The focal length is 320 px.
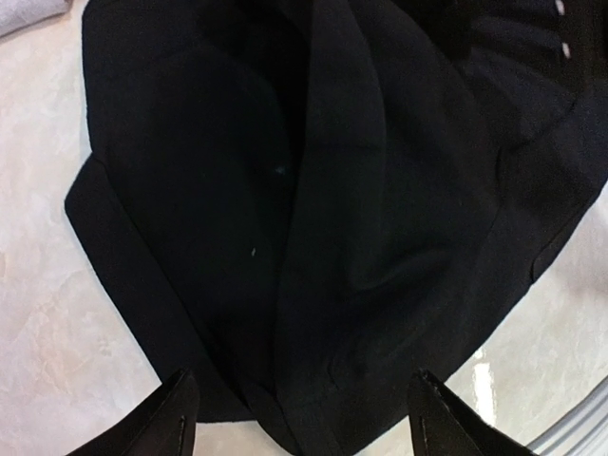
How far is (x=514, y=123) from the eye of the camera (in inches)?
8.38

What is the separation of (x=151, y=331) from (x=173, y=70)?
0.500 feet

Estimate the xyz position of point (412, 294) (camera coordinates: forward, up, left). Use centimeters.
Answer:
(16.8, -3.9, -6.1)

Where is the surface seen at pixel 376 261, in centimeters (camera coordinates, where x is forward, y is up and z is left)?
(16.9, -2.1, -4.0)

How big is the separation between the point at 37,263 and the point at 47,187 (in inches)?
1.88

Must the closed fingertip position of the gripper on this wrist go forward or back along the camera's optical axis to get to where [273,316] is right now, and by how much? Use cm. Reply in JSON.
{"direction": "forward", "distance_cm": 6.8}

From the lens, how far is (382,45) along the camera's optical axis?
14.7cm

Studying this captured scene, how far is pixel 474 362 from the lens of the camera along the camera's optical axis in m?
0.18

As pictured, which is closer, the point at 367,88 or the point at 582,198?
the point at 367,88

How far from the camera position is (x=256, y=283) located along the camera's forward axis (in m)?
0.16

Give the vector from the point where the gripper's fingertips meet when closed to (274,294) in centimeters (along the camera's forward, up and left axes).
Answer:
(7.1, 1.6, 1.5)

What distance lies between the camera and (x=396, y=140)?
185 millimetres

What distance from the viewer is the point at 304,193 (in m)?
0.15

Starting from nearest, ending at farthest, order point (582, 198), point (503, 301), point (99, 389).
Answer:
point (99, 389), point (503, 301), point (582, 198)

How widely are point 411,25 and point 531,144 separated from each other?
0.15 meters

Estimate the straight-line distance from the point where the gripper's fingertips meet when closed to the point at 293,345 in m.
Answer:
0.06

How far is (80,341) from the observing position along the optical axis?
0.491 ft

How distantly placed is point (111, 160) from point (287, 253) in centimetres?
11.2

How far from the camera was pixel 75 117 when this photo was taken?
0.17 metres

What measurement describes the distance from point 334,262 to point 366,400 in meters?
0.08

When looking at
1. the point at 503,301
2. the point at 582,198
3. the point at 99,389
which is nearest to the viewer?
the point at 99,389

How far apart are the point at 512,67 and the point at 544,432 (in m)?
0.32

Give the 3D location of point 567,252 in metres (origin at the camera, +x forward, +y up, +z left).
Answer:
(0.211, -0.025, -0.227)

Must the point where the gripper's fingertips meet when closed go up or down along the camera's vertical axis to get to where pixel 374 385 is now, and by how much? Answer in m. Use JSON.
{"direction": "down", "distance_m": 0.036}

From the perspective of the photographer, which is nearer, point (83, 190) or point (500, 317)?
point (83, 190)

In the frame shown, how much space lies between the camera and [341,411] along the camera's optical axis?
15.2 cm

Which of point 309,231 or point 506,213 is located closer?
point 309,231
